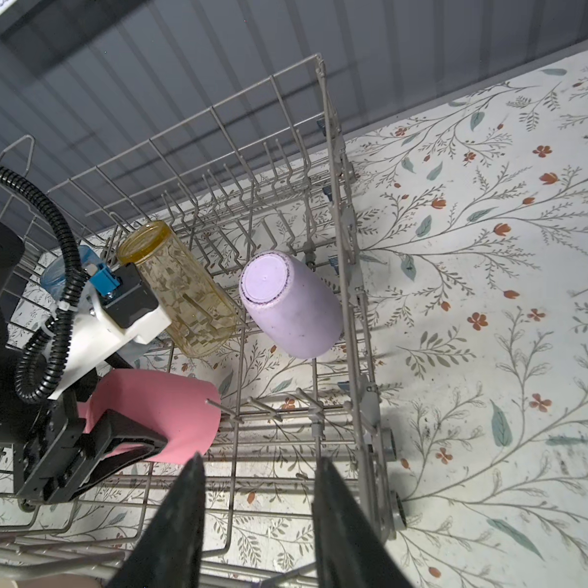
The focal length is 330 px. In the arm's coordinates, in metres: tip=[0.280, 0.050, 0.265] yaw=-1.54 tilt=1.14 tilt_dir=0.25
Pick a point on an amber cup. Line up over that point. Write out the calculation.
Amber cup: at (182, 290)
Where the gripper would land: (390, 523)
Offset right in the image ≈ -0.152 m
Offset up in the image ≈ 0.186 m
Image right, in the arm's axes = (cos(yaw), sin(yaw)) = (cos(-1.54), sin(-1.54)) = (0.031, -1.000)
Image up, in the arm's axes = (-sin(yaw), cos(yaw)) = (1.000, 0.031)
Move = offset right * image right + offset up * image up = -0.152 * (0.031, -1.000) + 0.186 * (1.000, 0.031) = (0.181, 0.158) m
Target = tip + move = (0.280, 0.050) + (0.181, 0.158) = (0.461, 0.208) m
Length of the move = sqrt(0.181^2 + 0.158^2) = 0.240 m
Lined up before the move (within 0.02 m)? 0.240 >= 0.02, so no
